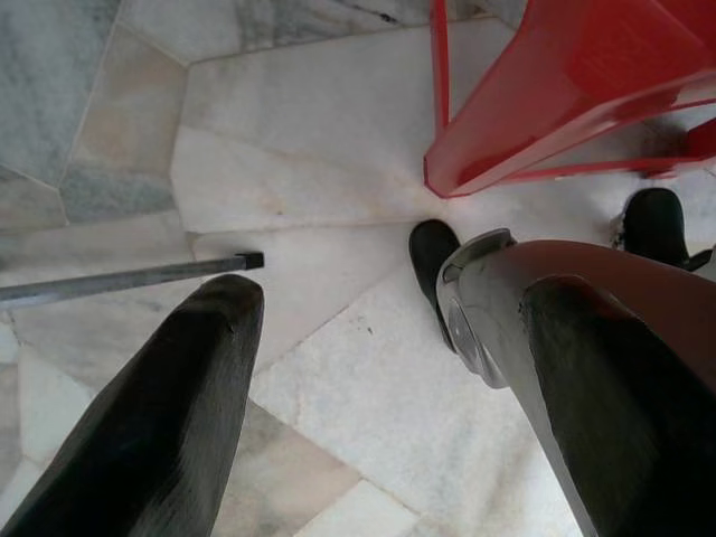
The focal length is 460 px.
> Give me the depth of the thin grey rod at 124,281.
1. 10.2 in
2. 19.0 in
2.
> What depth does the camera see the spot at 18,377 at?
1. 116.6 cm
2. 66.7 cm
2.
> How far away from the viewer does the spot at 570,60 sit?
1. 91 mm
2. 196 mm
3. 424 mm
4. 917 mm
2.
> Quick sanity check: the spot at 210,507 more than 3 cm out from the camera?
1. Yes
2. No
1.
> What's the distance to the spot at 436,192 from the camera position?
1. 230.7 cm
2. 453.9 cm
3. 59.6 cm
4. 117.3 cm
3.
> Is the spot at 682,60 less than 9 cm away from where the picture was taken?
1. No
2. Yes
1.
